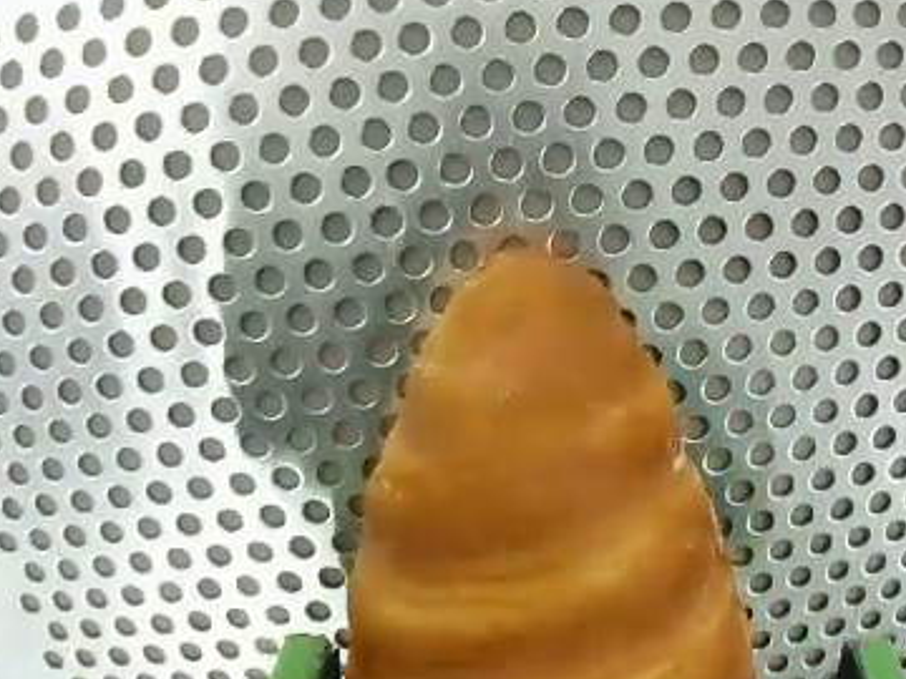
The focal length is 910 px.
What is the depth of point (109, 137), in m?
0.129
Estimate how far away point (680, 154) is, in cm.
14.2
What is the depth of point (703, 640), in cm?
13.1
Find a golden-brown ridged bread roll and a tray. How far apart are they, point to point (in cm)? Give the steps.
Golden-brown ridged bread roll: at (549, 677), depth ≈ 12.5 cm
Tray: at (897, 86), depth ≈ 14.2 cm
Gap in the image plane ≈ 10.9 cm
Depth gap = 14.2 − 12.5 = 1.7 cm
Distance = √(gap in the image plane² + depth gap²) = √(10.9² + 1.7²) = 11.0 cm
